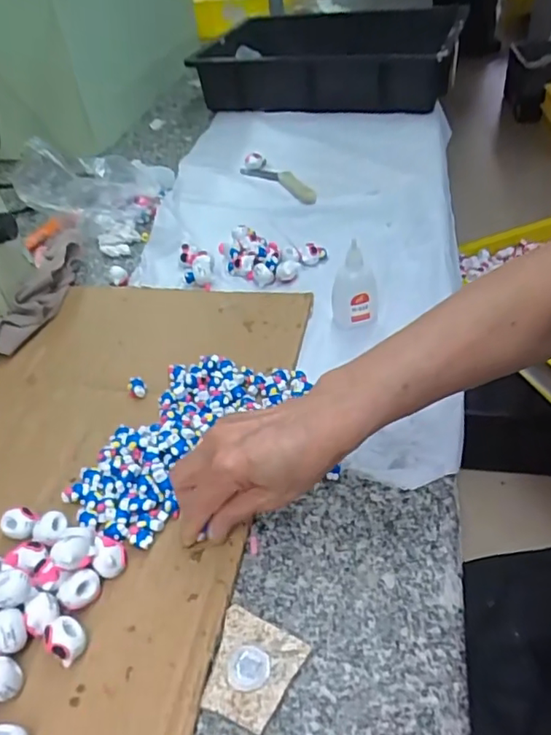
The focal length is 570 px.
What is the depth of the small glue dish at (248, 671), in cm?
34.0
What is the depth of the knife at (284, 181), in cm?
81.0
